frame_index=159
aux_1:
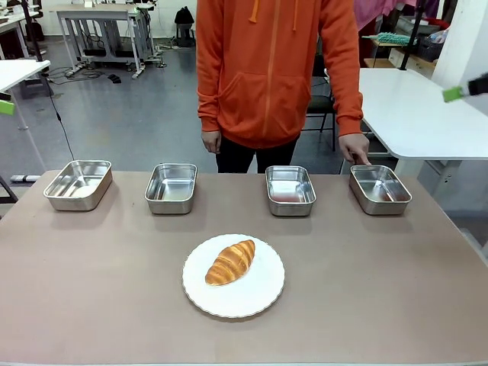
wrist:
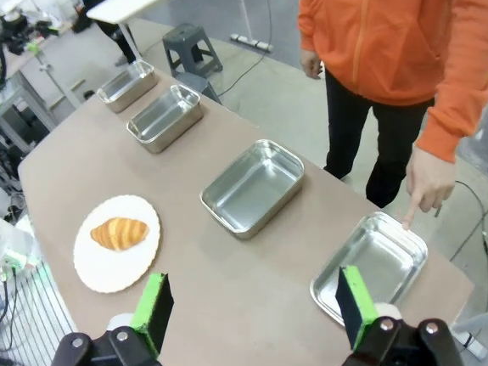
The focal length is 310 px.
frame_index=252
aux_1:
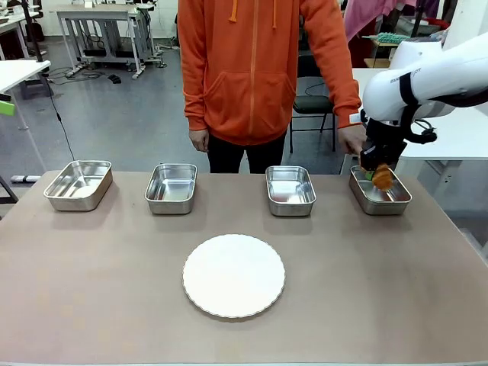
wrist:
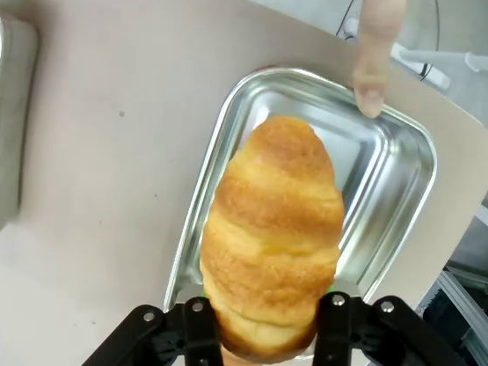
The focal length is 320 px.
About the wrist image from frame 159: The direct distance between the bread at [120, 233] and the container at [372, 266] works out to 19.0in.
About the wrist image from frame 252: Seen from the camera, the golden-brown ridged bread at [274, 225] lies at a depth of 3.7in.
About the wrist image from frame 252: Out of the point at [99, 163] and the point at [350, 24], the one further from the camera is the point at [350, 24].
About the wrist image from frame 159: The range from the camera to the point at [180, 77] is 66.7in.
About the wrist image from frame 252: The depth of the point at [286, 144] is 3.8in.
